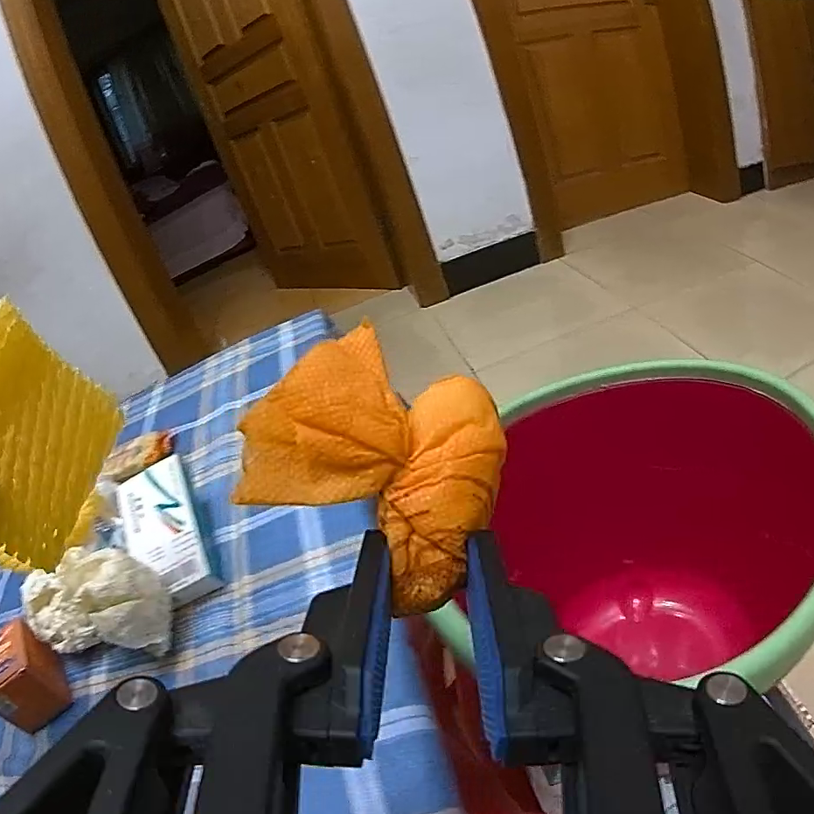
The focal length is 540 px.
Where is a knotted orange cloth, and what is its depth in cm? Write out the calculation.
Pixel: (334, 432)
Endpoints: (275, 385), (478, 528)
Span in pixels = sqrt((478 - 275)**2 + (528 - 385)**2) = 248 px
True span ~ 5.6 cm
Distance = focal length * true span / span in pixels = 540 * 5.6 / 248 = 12.2 cm
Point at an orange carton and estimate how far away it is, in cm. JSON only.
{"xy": [23, 685], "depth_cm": 20.2}
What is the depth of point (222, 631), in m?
0.25
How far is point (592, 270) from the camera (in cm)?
164.6
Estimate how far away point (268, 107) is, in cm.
171.9
